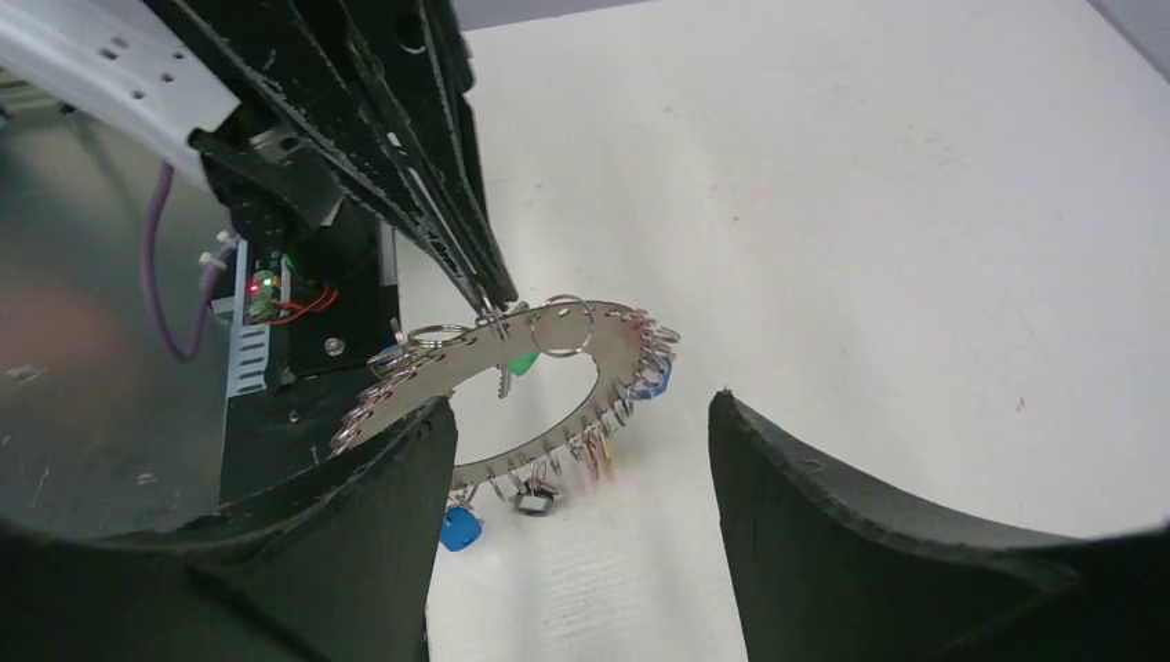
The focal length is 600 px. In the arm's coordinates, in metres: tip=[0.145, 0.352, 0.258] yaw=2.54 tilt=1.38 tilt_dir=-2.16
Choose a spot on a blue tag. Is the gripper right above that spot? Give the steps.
Blue tag: at (461, 531)
Where the gripper would land: (600, 555)
Error right in the picture ≈ -0.083 m
Error up in the picture ≈ 0.012 m
Picture right, in the arm's axes = (cos(yaw), sin(yaw)) = (cos(2.54), sin(2.54)) = (-0.824, 0.566)
Picture up, in the arm's axes = (-sin(yaw), cos(yaw)) = (-0.566, -0.824)
Move = error right × picture right + error up × picture up = -0.083 × (-0.824, 0.566) + 0.012 × (-0.566, -0.824) = (0.062, -0.057) m
Goal = tip + move = (0.145, 0.352) + (0.062, -0.057) = (0.207, 0.295) m
Distance to move = √(0.062² + (-0.057)²) = 0.084 m
Lined up (within 0.02 m)? 0.084 ≥ 0.02, so no
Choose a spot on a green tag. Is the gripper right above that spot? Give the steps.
Green tag: at (522, 364)
Where the gripper would land: (600, 555)
Error right in the picture ≈ -0.023 m
Error up in the picture ≈ 0.034 m
Picture right, in the arm's axes = (cos(yaw), sin(yaw)) = (cos(2.54), sin(2.54)) = (-0.824, 0.566)
Picture up, in the arm's axes = (-sin(yaw), cos(yaw)) = (-0.566, -0.824)
Move = error right × picture right + error up × picture up = -0.023 × (-0.824, 0.566) + 0.034 × (-0.566, -0.824) = (0.000, -0.041) m
Goal = tip + move = (0.145, 0.352) + (0.000, -0.041) = (0.145, 0.311) m
Distance to move = √(0.000² + (-0.041)²) = 0.041 m
Lined up (within 0.02 m)? 0.041 ≥ 0.02, so no
